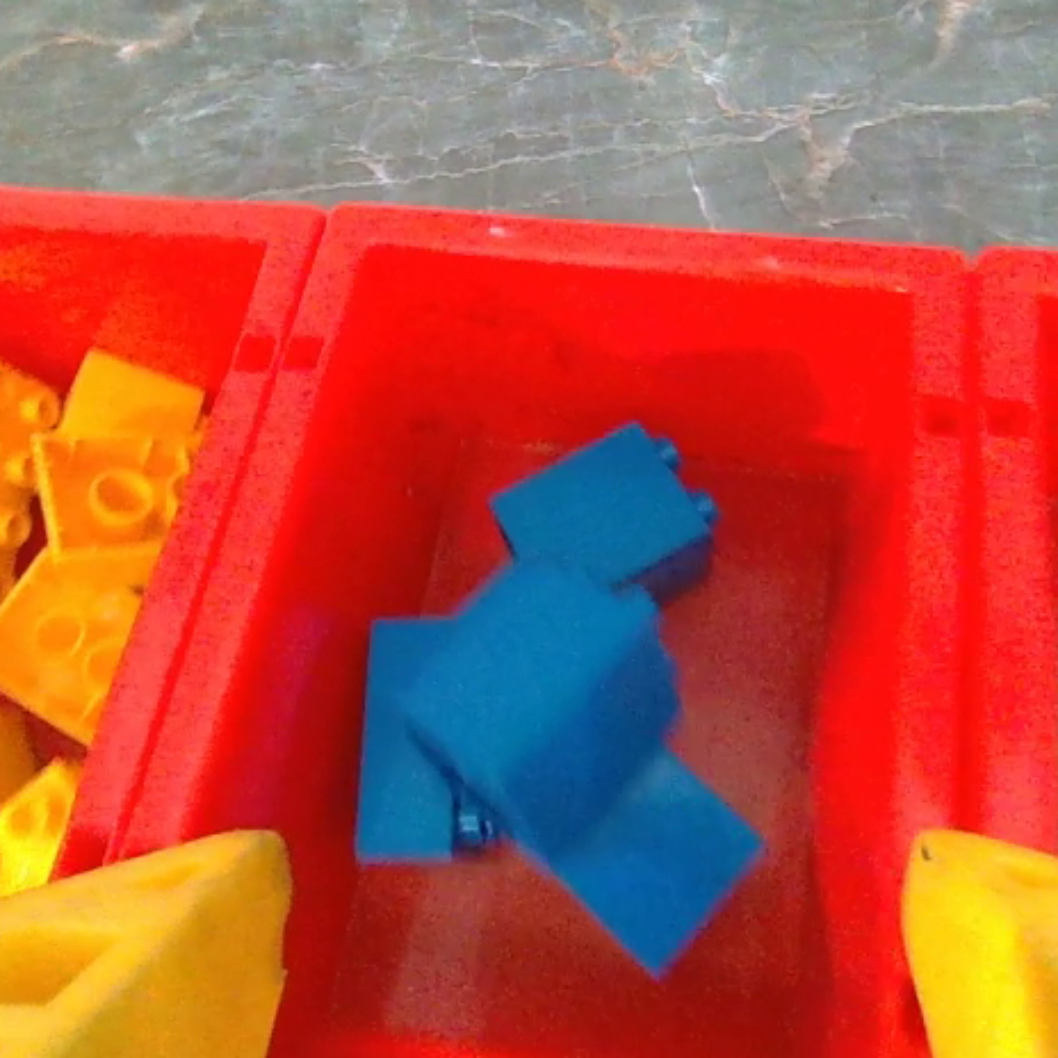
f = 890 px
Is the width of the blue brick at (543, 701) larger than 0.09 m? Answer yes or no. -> no
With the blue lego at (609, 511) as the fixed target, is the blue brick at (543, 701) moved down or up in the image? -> up
